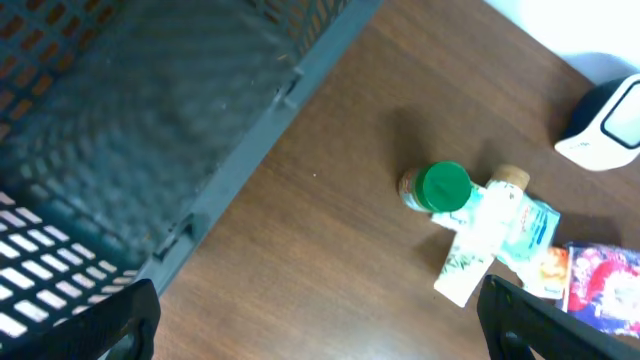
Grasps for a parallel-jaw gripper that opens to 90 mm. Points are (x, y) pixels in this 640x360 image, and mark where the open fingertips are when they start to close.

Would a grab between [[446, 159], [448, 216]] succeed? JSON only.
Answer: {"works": true}

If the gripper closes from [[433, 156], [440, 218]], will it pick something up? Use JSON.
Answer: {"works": true}

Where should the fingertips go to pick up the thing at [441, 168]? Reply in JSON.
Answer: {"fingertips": [[432, 156], [437, 219]]}

